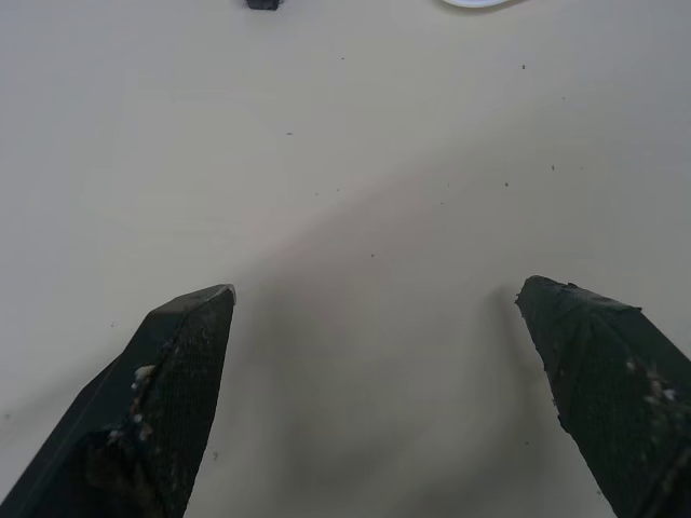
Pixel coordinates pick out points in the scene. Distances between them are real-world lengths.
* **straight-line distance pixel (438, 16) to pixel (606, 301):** 12.3 centimeters
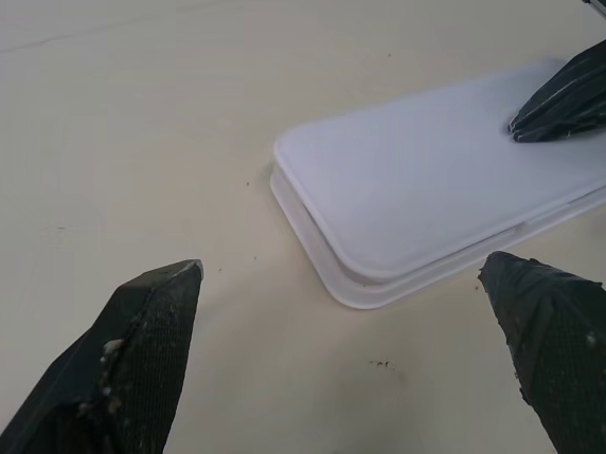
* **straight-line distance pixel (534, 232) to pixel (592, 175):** 3.7 centimeters
